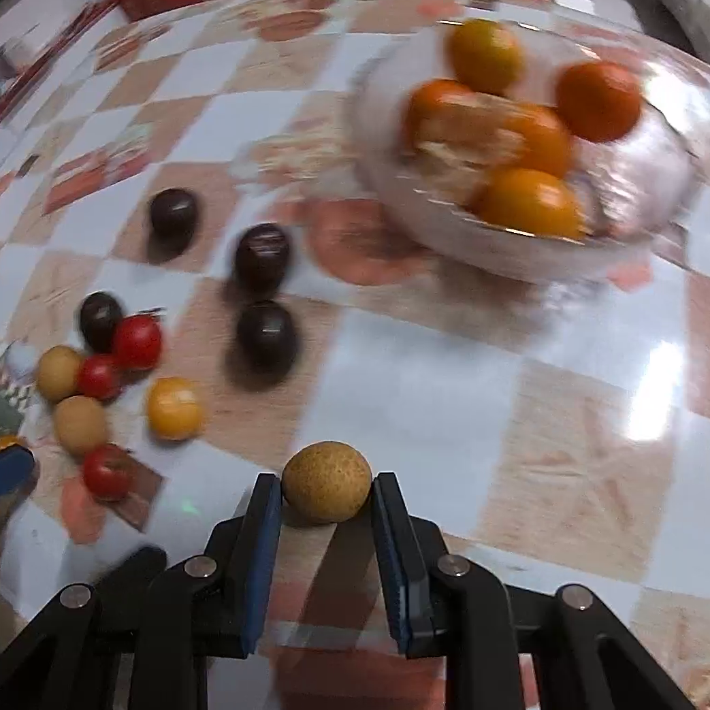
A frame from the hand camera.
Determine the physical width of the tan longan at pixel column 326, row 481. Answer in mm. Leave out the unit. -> 26
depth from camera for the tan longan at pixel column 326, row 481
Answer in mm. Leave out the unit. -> 113
